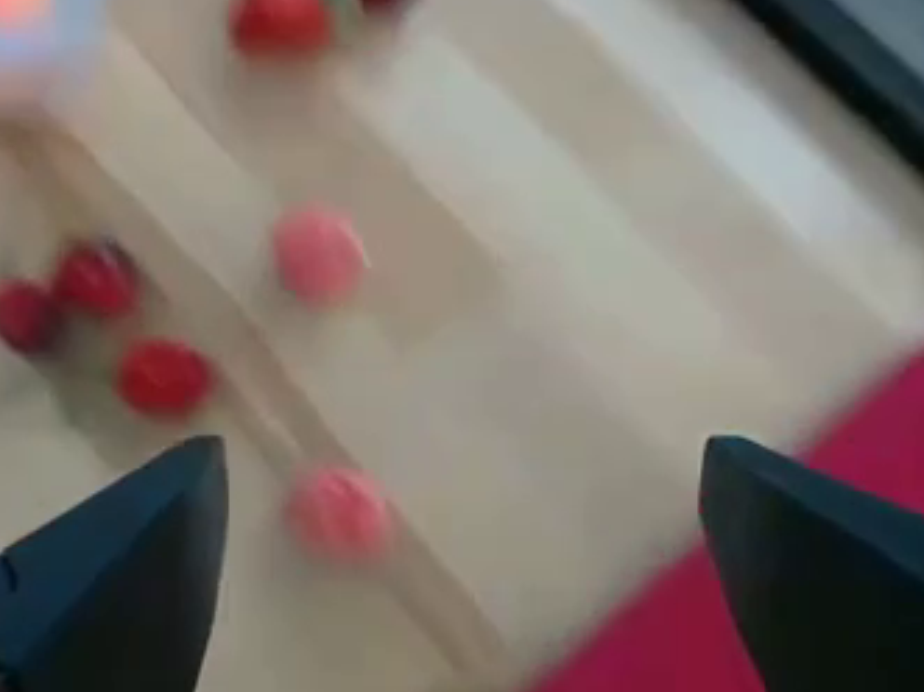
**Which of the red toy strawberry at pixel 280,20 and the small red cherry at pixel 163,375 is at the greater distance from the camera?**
red toy strawberry

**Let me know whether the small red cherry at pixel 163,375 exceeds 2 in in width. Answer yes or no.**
no

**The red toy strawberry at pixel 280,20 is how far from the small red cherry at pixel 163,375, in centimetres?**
12.2

